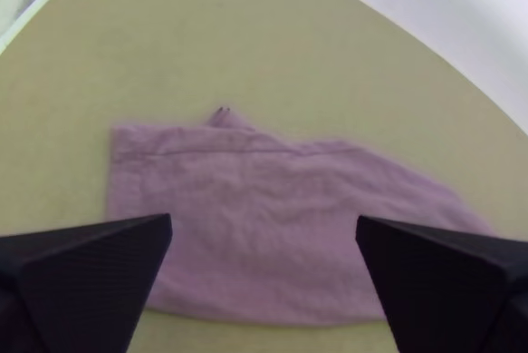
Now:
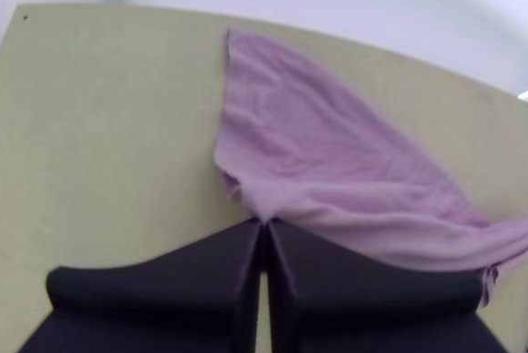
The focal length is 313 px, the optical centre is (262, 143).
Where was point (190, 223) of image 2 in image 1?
[263, 76]
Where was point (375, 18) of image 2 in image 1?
[431, 36]
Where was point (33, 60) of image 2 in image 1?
out of view
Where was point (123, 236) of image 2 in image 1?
[201, 59]
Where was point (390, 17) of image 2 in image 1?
[443, 39]
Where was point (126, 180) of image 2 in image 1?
[219, 28]
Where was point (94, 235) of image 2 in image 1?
[174, 49]
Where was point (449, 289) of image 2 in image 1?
on the gripper
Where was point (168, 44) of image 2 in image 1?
out of view
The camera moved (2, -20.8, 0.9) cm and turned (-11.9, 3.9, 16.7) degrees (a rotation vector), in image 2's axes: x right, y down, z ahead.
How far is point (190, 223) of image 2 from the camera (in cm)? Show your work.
Match in image 1: (263, 76)
Lens distortion: small
Without the rotation = (263, 76) rotated by (11.9, -3.9, -16.7) degrees = (211, 10)
Disparity in y = 10 - 223 = -213 px
Pixels from centre = 10 - 143 = -133 px
Depth = (focal length * move down - pixels from centre * move ahead) / disparity = (313 * (-20.8) - (-133) * 0.9) / (-213) = (-6510.4 - (-119.7)) / (-213) = -6390.7 / (-213) = 30.0 cm
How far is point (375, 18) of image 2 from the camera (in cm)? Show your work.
Match in image 1: (431, 36)
Lens distortion: too large to triangulate
Depth ~ 53.1 cm
